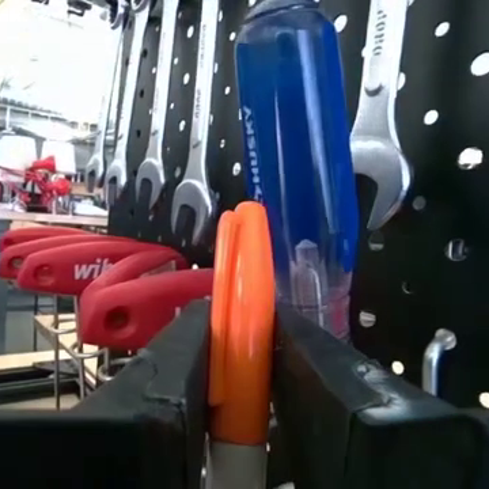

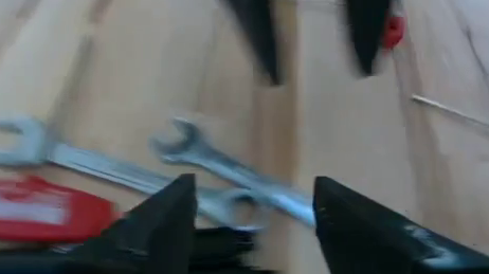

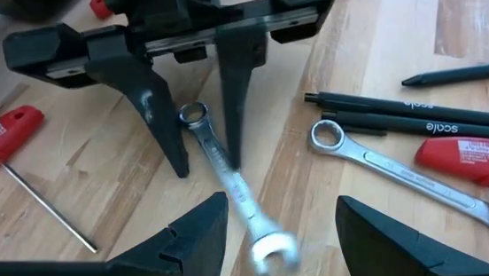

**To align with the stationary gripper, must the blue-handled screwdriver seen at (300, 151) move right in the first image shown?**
nope

